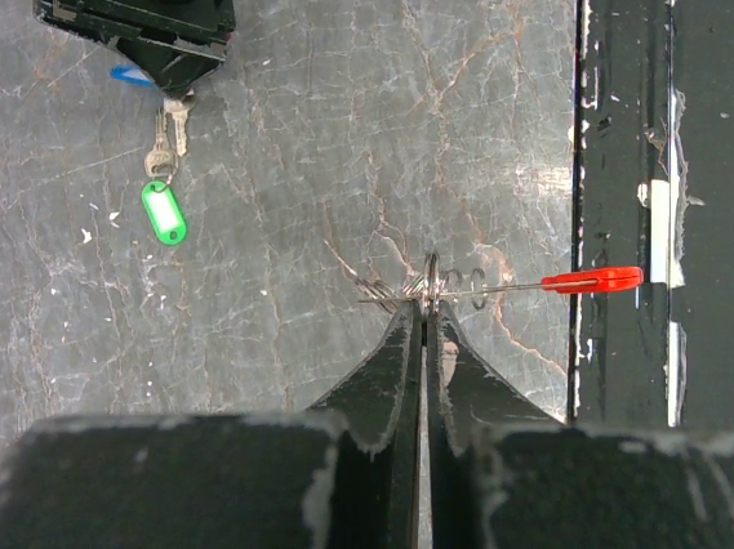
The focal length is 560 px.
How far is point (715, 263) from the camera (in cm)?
36.9
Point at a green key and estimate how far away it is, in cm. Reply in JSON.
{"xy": [159, 200], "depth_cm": 39.9}
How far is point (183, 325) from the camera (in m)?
0.393
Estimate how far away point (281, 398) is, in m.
0.383
